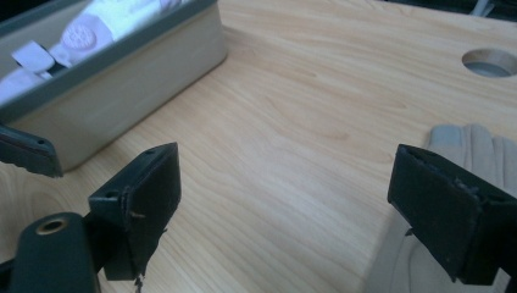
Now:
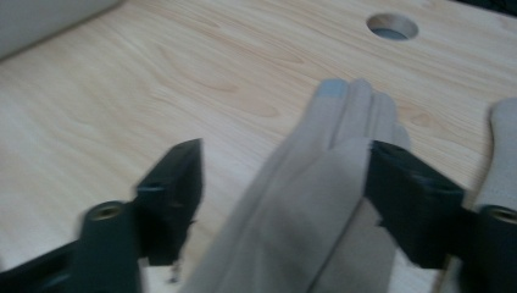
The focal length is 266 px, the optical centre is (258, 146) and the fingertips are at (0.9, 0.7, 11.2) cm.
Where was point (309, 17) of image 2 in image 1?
[401, 60]
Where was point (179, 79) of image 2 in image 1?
[294, 129]
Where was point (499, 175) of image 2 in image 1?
out of view
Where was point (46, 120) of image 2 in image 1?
[191, 169]
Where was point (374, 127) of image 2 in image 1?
[504, 175]
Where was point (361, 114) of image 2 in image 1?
[488, 161]
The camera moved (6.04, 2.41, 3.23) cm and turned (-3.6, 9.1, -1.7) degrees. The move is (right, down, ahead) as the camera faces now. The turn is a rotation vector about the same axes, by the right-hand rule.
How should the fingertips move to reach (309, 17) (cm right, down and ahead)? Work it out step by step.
Match in image 1: (401, 60)
Lens distortion: small
With the camera's turn undone = (401, 60) rotated by (3.6, -9.1, 1.7) degrees = (355, 51)
Disparity in x = 355 - 309 = 46 px
Pixels from centre = 355 - 258 = 97 px
Depth = (focal length * move right - pixels from centre * move ahead) / disparity = (266 * 6.04 - 97 * 3.23) / 46 = (1606.64 - 313.31) / 46 = 1293.33 / 46 = 28.1 cm
Right of the camera = (x - centre x) * depth / focal length = (309 - 258) * 28.1 / 266 = 5.4 cm
Down from the camera = (y - centre y) * depth / focal length = (17 - 146) * 28.1 / 266 = -13.6 cm
Offset = (right, down, depth) - fingertips = (5.4, -13.6, 28.1) - (0.9, 0.7, 11.2) = (4.5, -14.3, 16.9) cm
Between the fingers? no
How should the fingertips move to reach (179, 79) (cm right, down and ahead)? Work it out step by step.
Match in image 1: (294, 129)
Lens distortion: small
With the camera's turn undone = (294, 129) rotated by (3.6, -9.1, 1.7) degrees = (252, 113)
Disparity in x = 252 - 179 = 73 px
Pixels from centre = 252 - 258 = -6 px
Depth = (focal length * move right - pixels from centre * move ahead) / disparity = (266 * 6.04 - (-6) * 3.23) / 73 = (1606.64 - (-19.38)) / 73 = 1626.02 / 73 = 22.3 cm
Right of the camera = (x - centre x) * depth / focal length = (179 - 258) * 22.3 / 266 = -6.6 cm
Down from the camera = (y - centre y) * depth / focal length = (79 - 146) * 22.3 / 266 = -5.6 cm
Offset = (right, down, depth) - fingertips = (-6.6, -5.6, 22.3) - (0.9, 0.7, 11.2) = (-7.5, -6.3, 11.1) cm
Between the fingers? no
